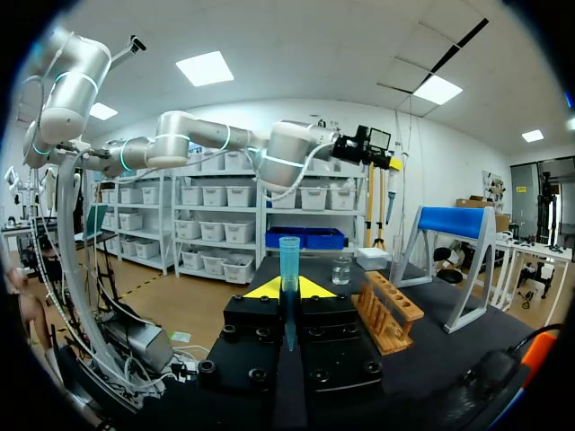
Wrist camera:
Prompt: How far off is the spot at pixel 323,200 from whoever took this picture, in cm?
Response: 195.7 cm

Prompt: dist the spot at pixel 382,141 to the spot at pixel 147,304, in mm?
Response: 2965 mm

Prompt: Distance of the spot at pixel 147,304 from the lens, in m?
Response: 1.297 m

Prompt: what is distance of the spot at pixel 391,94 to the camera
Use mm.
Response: 2101 mm

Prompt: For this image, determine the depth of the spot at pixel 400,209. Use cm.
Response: 249.8 cm

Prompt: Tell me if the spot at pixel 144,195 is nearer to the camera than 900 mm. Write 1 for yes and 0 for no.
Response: 0

